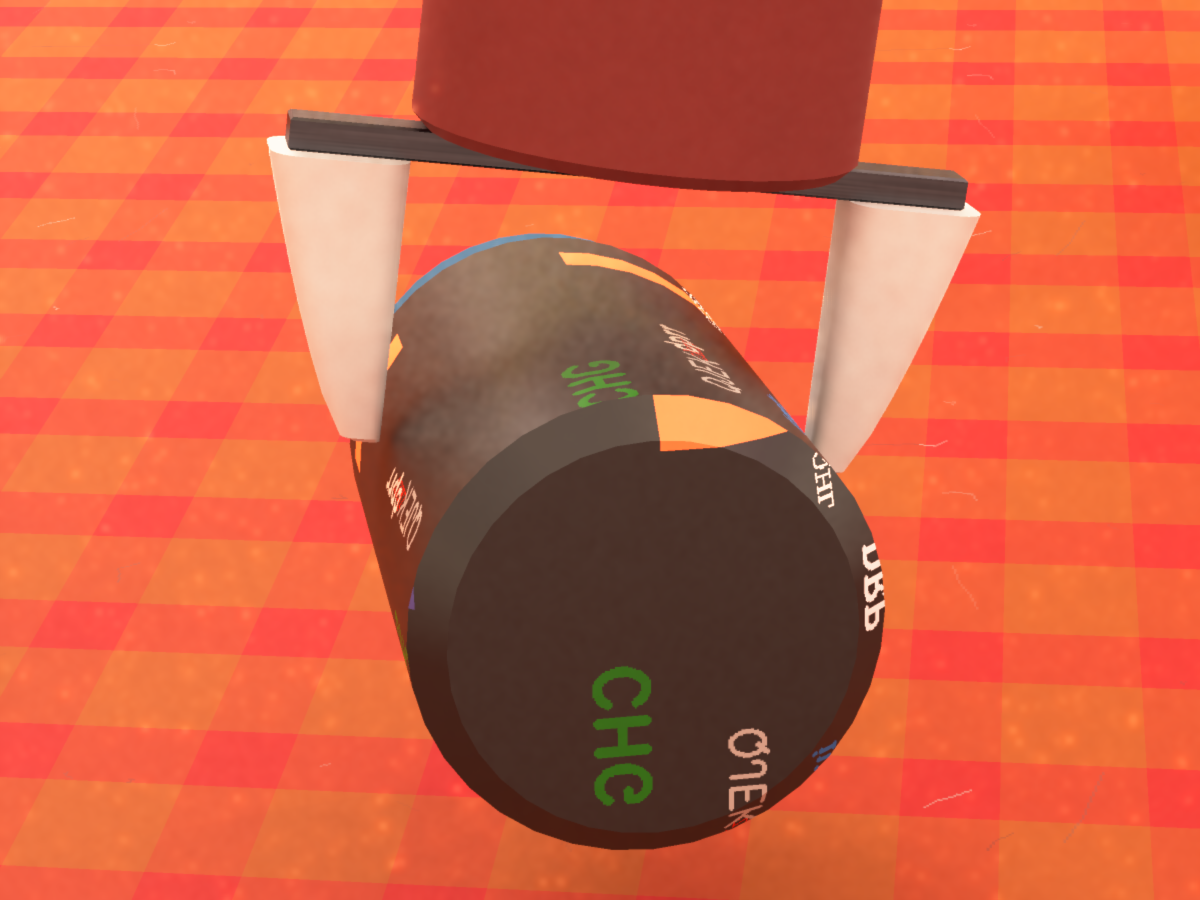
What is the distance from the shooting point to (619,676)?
0.466 m

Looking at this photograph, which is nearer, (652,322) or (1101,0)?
(652,322)

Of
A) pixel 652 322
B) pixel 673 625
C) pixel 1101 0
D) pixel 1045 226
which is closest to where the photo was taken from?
pixel 673 625

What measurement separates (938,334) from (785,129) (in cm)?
31.9

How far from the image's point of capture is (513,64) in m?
0.474

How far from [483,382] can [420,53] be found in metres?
0.060

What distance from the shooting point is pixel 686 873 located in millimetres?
579

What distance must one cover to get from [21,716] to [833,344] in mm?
226

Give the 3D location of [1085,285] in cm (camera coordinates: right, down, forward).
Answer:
(14.0, -4.8, 81.3)

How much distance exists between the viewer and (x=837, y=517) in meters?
0.466

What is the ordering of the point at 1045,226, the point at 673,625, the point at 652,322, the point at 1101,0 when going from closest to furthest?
1. the point at 673,625
2. the point at 652,322
3. the point at 1045,226
4. the point at 1101,0

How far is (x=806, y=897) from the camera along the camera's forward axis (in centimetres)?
57.1

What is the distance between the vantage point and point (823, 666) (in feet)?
1.547

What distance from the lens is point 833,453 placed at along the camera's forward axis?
0.531 meters

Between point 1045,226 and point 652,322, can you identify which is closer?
point 652,322

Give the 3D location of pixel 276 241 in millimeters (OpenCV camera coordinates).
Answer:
(-100, -64, 866)

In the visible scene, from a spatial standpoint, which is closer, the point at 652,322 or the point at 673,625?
the point at 673,625

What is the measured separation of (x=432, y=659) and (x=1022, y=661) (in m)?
0.220

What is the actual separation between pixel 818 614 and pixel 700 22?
100 millimetres

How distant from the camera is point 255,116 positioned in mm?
957

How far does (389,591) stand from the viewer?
49.5cm

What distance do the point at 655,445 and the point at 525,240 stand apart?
4.73 inches

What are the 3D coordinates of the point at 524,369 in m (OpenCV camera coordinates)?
(-0.013, -0.014, 0.486)
